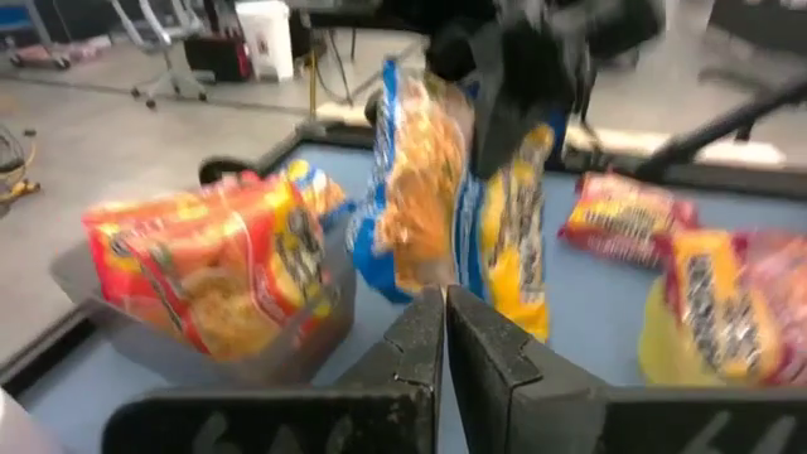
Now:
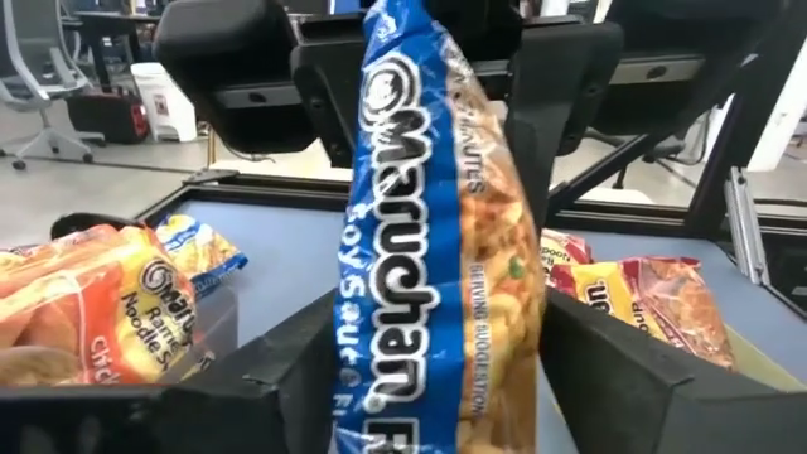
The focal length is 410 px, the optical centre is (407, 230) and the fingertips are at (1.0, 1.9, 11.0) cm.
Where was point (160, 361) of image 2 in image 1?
[300, 289]
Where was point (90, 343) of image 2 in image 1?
[254, 271]
